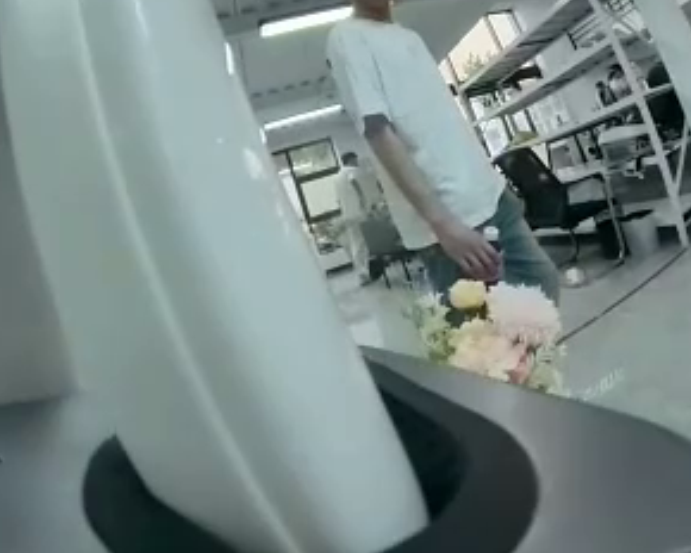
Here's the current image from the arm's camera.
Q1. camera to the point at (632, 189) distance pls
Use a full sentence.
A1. The point at (632, 189) is at a depth of 2.24 m.

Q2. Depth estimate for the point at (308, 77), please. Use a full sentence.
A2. The camera is separated from the point at (308, 77) by 4.19 m.

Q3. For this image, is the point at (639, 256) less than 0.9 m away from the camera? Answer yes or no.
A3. No.

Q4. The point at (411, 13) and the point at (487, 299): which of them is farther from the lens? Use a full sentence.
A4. Ranking the point at (411, 13) and the point at (487, 299) by depth, the farther comes out as the point at (411, 13).

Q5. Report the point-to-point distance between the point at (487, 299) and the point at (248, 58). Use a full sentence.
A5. As the crow flies, the point at (487, 299) to the point at (248, 58) is 3.89 m.

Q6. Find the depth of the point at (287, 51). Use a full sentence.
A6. From the lens, the point at (287, 51) is about 3.34 m away.

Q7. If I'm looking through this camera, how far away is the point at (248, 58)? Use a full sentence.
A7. Along the camera's viewing axis, the point at (248, 58) is 3.26 m out.

